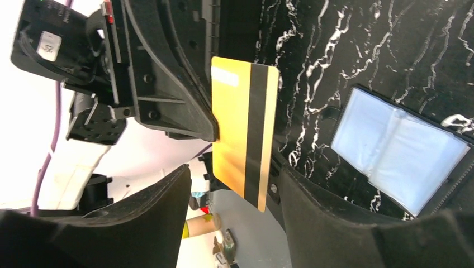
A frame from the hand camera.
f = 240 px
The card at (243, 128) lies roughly 0.03 m from the fingertips.
